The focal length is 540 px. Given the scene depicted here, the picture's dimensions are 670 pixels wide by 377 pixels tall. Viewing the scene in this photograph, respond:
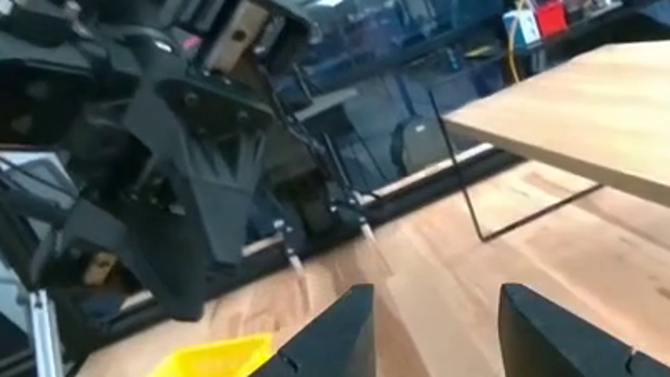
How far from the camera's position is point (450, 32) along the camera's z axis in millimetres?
3364

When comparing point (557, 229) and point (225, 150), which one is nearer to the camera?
point (225, 150)

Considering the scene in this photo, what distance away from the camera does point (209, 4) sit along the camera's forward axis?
0.218 m

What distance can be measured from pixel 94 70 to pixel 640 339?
0.352 meters

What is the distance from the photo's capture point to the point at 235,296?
75.4 centimetres

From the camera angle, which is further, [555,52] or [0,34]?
[555,52]

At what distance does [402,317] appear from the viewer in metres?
0.503

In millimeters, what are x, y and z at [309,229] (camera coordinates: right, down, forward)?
(-34, 59, 780)

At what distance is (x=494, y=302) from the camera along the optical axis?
46.0 cm

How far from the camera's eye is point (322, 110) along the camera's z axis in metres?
1.215

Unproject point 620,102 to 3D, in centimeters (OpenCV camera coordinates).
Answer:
(19.2, -5.8, 34.5)

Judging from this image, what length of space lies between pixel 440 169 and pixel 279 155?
11.04 inches

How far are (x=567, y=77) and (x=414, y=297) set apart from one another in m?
0.254

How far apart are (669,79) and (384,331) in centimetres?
31.2

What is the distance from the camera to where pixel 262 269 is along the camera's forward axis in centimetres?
78.3

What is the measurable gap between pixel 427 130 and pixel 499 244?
3.022m

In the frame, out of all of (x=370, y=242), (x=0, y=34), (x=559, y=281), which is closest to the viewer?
(x=0, y=34)

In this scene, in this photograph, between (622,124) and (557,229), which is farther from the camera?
(557,229)

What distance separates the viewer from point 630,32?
93.42 inches

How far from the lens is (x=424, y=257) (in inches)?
23.98

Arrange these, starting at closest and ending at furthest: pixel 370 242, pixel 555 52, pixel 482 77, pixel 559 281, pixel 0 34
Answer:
pixel 0 34 < pixel 559 281 < pixel 370 242 < pixel 555 52 < pixel 482 77

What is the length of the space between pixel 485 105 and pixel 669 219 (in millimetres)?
198

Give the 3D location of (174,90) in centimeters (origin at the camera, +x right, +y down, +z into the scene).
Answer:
(-6.1, -3.8, 22.1)
